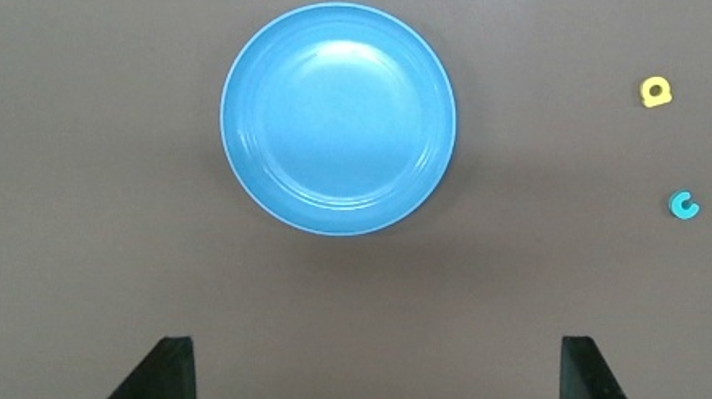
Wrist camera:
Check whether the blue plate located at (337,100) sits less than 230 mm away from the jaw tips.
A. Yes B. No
B
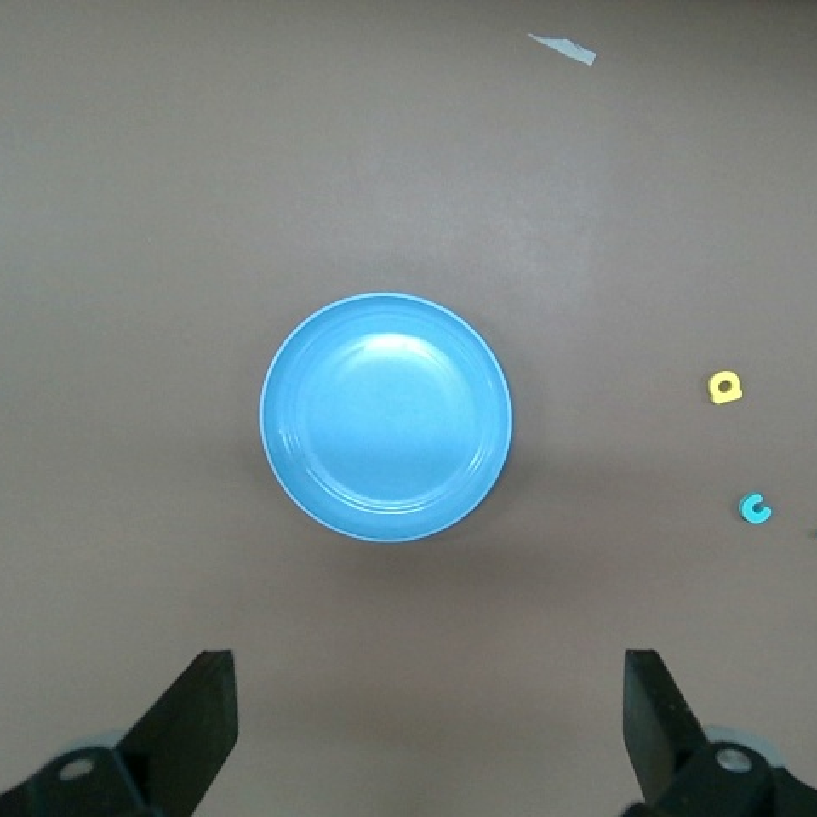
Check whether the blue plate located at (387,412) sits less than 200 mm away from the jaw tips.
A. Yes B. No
B
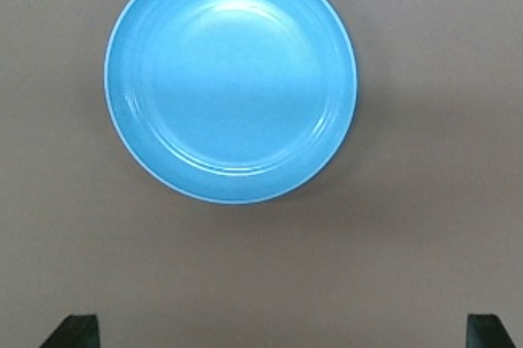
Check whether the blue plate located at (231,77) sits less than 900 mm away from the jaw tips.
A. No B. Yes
B
